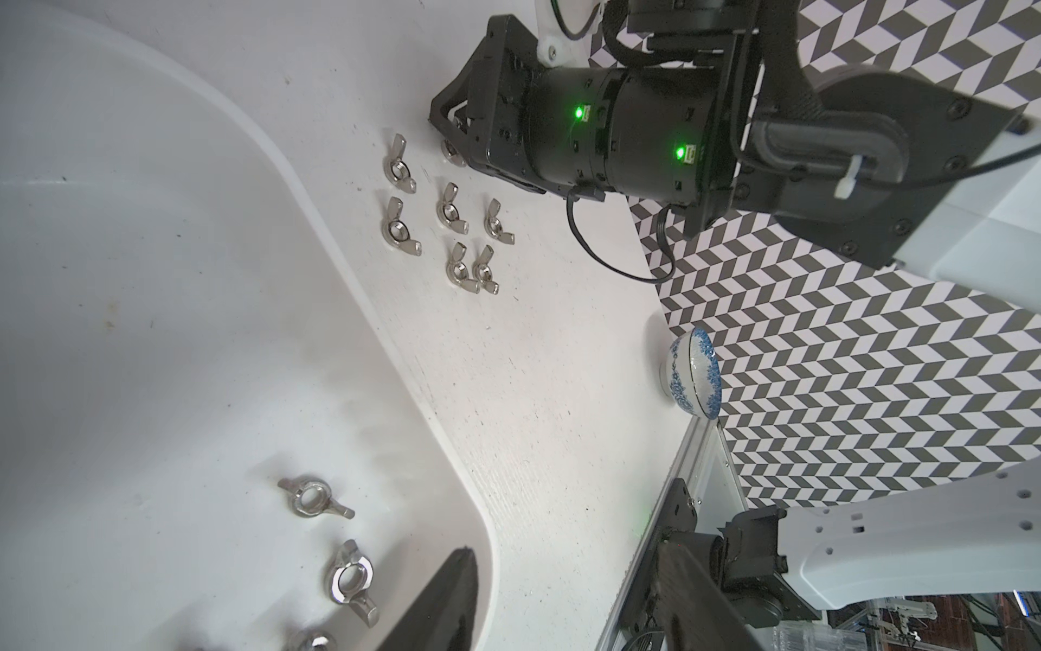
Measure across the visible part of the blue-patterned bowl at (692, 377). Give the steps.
Physical size ~ 10.5 cm
Edges: (692, 330), (695, 415)
Size in pixels = sqrt((695 - 692)**2 + (415 - 330)**2) = 85 px
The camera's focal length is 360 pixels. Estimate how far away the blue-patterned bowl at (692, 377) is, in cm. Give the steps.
Distance from the camera = focal length * physical size / size in pixels = 360 * 10.5 / 85 = 44.5 cm
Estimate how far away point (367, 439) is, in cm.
17.9
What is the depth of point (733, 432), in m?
0.60
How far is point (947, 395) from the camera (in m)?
0.44
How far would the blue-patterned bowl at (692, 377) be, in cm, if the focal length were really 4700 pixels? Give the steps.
Distance from the camera = focal length * physical size / size in pixels = 4700 * 10.5 / 85 = 580.6 cm
